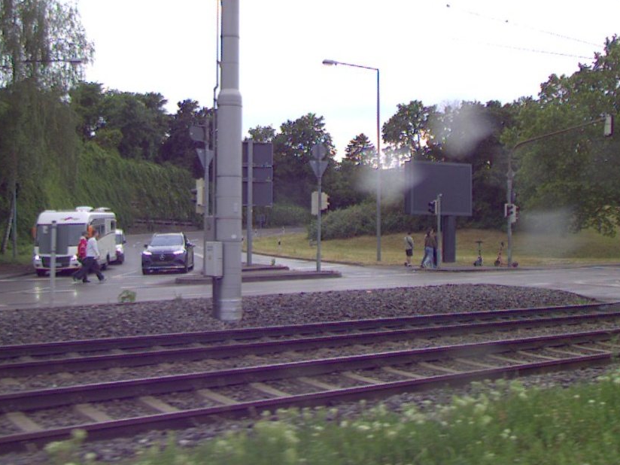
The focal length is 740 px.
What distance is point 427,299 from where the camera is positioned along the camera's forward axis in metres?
15.7

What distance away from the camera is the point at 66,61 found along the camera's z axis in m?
38.6

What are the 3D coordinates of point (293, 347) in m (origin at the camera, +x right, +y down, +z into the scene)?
(-0.24, 1.47, 9.91)

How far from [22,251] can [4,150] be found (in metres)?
5.49

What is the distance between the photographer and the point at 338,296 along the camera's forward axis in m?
14.8

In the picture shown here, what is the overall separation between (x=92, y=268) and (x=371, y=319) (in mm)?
14969

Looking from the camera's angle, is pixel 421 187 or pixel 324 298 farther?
pixel 421 187

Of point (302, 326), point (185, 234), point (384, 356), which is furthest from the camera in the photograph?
point (185, 234)

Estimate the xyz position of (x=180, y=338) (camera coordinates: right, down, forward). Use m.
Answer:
(-1.95, 1.52, 10.97)

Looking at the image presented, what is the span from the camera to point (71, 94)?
139 ft

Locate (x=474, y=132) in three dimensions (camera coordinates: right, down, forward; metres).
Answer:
(16.59, -9.79, 77.18)

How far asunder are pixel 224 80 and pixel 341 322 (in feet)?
15.3

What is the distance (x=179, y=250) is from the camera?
31.5 m

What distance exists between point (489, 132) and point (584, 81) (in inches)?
586

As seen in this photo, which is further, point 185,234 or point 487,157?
point 487,157

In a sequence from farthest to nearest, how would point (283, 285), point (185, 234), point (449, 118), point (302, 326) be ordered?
point (449, 118), point (185, 234), point (283, 285), point (302, 326)

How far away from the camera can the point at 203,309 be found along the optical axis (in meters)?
13.0

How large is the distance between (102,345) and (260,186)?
2502cm

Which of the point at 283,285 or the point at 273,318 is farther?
the point at 283,285

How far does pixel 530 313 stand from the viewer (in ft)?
46.5

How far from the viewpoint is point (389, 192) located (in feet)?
258

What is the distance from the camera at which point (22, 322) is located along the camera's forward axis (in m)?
10.7

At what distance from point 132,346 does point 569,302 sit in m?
11.3
